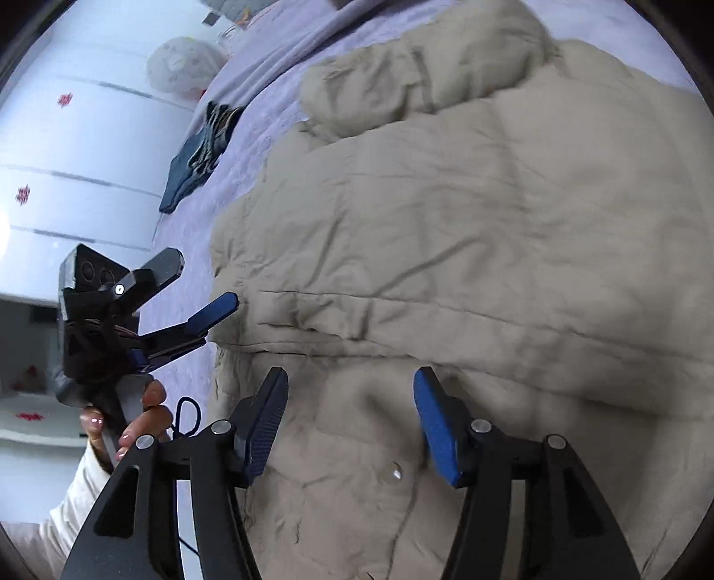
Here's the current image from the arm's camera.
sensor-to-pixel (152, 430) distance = 14.1 centimetres.
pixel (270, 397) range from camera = 9.6 centimetres.
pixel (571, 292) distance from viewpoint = 9.7 centimetres.
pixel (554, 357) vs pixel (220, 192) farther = Pixel (220, 192).
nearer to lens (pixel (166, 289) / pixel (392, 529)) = Pixel (392, 529).
